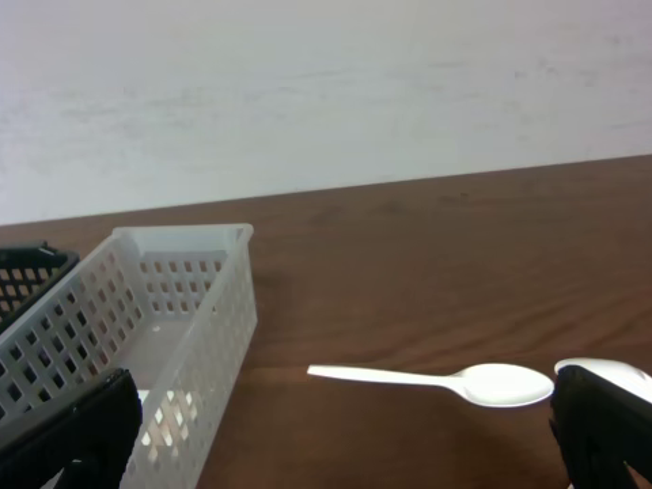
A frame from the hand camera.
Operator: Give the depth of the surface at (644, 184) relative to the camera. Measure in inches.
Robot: Approx. 21.4 inches.
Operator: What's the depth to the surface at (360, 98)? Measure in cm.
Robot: Approx. 55.5 centimeters.
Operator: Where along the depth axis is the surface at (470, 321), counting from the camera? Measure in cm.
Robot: Approx. 36.2 centimeters.
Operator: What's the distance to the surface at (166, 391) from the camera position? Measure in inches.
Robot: Approx. 8.4 inches.
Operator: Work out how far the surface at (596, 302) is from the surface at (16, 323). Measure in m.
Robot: Approx. 0.427 meters.
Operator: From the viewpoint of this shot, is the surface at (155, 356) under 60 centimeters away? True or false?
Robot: True.
